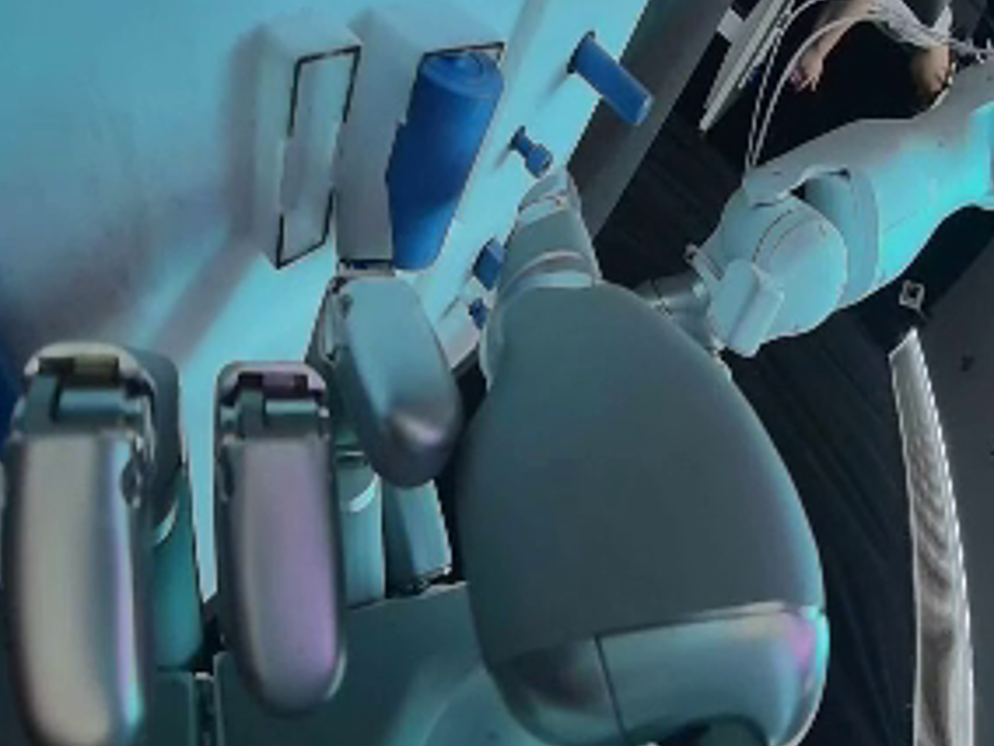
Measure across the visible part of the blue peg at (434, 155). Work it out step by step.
Physical span ≈ 2.3 cm
Edges: (393, 142), (469, 167)
Span in pixels = √((469 − 393)² + (167 − 142)²) = 80 px
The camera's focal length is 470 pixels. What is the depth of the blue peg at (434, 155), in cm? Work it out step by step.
Depth = focal length × physical span / span in pixels = 470 × 2.3 / 80 = 13.5 cm
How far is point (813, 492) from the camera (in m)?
1.26
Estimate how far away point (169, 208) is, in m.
0.10
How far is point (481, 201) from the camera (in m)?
0.25
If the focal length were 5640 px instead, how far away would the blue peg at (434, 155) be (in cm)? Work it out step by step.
Depth = focal length × physical span / span in pixels = 5640 × 2.3 / 80 = 162.1 cm
